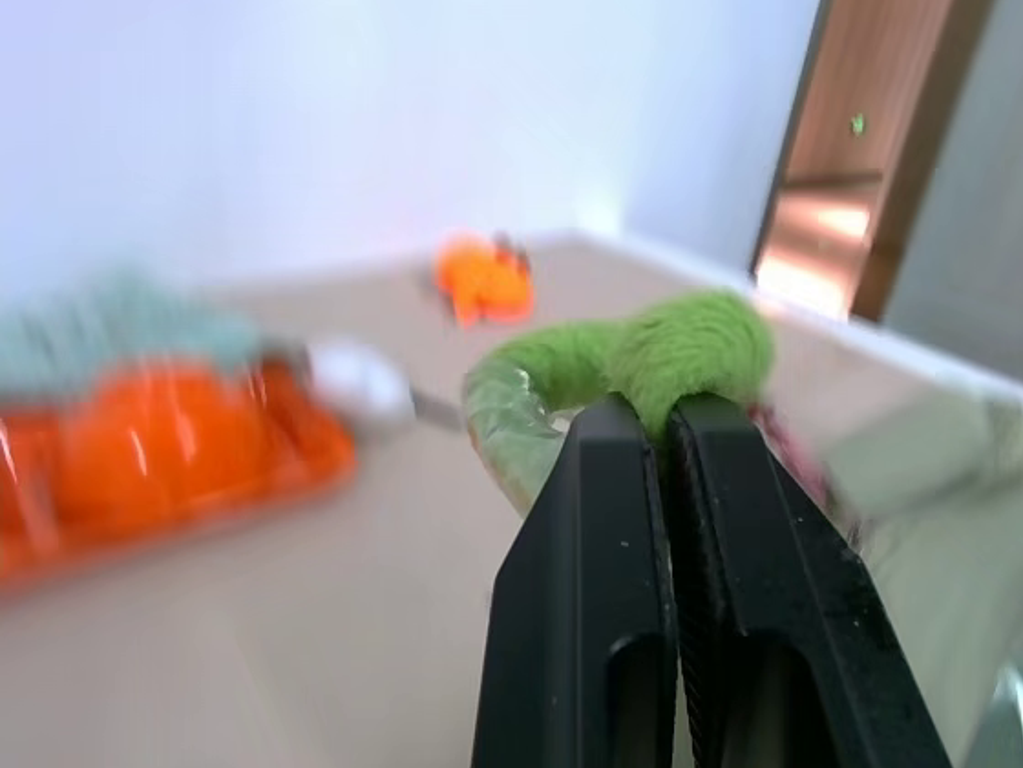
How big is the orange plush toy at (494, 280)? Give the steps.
Physical size ≈ 8.7 cm
Opposite edges: (437, 285), (530, 278)
Size in pixels = √((530 − 437)² + (285 − 278)²) = 93 px
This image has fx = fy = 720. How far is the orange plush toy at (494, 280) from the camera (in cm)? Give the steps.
Depth = focal length × physical size ÷ size in pixels = 720 × 8.7 ÷ 93 = 67.4 cm
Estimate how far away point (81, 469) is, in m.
0.333
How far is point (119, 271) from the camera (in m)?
0.504
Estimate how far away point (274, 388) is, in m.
0.434
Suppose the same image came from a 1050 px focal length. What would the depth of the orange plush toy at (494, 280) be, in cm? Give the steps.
Depth = focal length × physical size ÷ size in pixels = 1050 × 8.7 ÷ 93 = 98.2 cm
